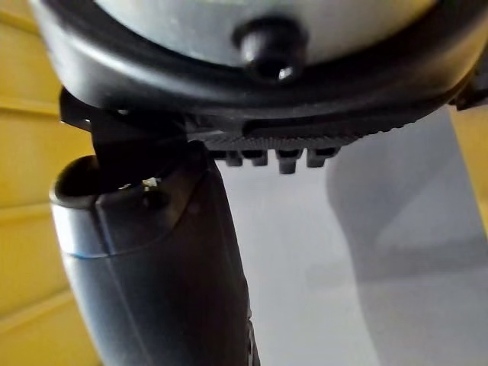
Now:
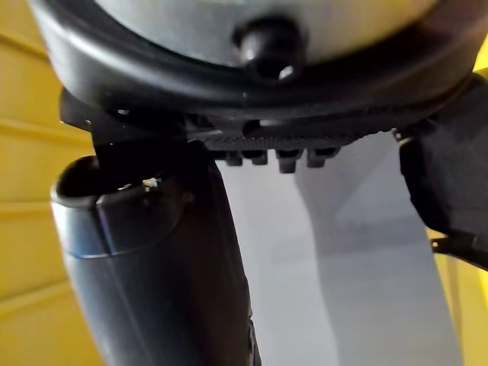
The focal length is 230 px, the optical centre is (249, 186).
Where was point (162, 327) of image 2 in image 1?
on the gripper
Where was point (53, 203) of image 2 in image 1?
on the gripper
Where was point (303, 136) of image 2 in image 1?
on the gripper
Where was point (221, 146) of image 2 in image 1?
on the gripper
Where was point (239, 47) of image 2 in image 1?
on the gripper
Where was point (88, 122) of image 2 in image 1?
on the gripper
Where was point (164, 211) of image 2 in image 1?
on the gripper
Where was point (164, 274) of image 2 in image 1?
on the gripper
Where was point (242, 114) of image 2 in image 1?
on the gripper
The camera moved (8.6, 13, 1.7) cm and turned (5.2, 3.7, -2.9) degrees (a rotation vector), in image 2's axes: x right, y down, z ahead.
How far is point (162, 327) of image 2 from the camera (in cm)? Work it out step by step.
In image 1: it moves with the camera, so can't triangulate
Estimated depth: about 6.2 cm
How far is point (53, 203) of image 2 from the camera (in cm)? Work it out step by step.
In image 1: it moves with the camera, so can't triangulate
Estimated depth: about 5.1 cm
